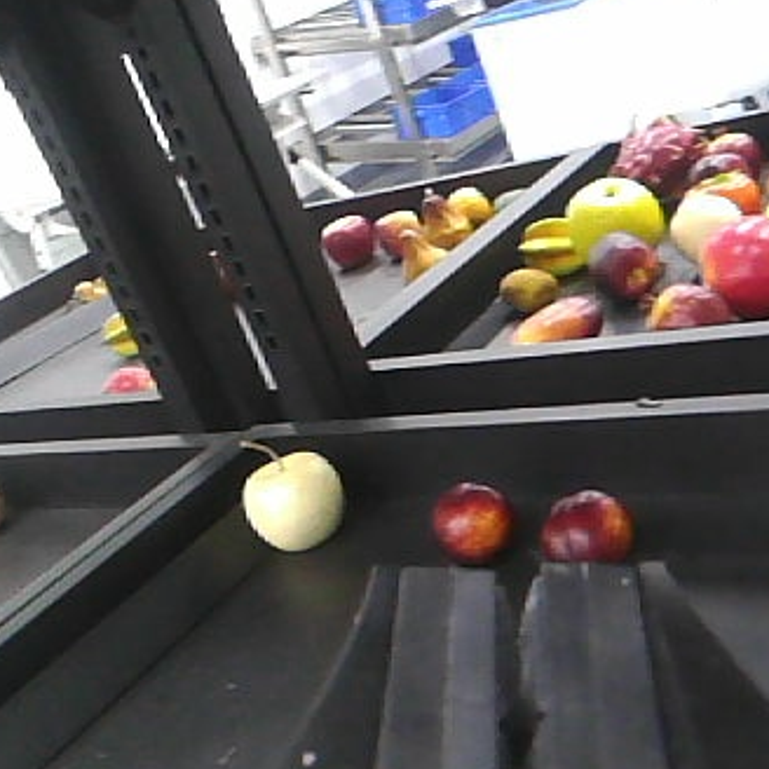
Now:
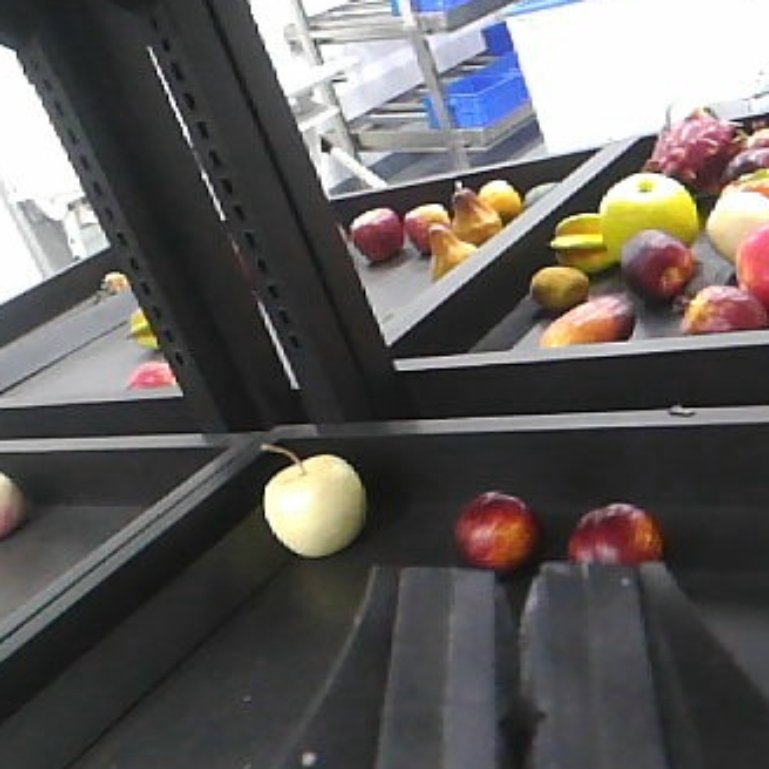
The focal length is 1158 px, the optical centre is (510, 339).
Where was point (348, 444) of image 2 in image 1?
[325, 441]
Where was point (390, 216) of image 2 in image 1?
[361, 223]
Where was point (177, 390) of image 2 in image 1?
[153, 393]
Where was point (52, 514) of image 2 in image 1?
[31, 517]
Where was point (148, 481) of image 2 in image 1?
[127, 482]
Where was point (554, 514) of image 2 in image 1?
[528, 503]
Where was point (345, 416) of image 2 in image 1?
[321, 414]
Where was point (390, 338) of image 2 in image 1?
[364, 340]
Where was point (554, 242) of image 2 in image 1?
[523, 246]
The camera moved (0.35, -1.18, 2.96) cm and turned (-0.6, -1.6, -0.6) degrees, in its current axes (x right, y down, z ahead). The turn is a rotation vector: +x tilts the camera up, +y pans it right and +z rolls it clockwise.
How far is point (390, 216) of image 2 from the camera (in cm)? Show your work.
In image 1: (361, 223)
Lens distortion: small
Corrected for the turn = (361, 223) rotated by (0.6, 1.6, 0.6) degrees = (395, 210)
Disparity in y = 210 - 216 = -6 px, too small to triangulate
Estimated depth: about 176.6 cm
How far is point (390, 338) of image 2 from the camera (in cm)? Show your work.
In image 1: (364, 340)
Lens distortion: small
Corrected for the turn = (364, 340) rotated by (0.6, 1.6, 0.6) degrees = (397, 327)
Disparity in y = 327 - 338 = -11 px
Pixels from centre = 327 - 339 = -12 px
Depth = (focal length * move down - pixels from centre * move ahead) / disparity = (1158 * (-1.18) - (-12) * 2.96) / (-11) = (-1366.44 - (-35.52)) / (-11) = -1330.92 / (-11) = 121.0 cm
